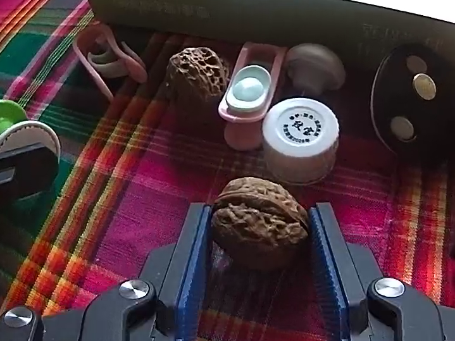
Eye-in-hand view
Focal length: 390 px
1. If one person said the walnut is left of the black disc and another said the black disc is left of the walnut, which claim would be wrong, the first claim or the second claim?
The second claim
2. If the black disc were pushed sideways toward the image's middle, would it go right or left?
Left
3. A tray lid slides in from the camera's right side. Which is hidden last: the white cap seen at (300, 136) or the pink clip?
The pink clip
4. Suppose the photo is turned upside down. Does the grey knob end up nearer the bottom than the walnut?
Yes
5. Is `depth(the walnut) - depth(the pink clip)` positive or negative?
Negative
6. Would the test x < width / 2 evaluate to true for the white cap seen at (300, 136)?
No
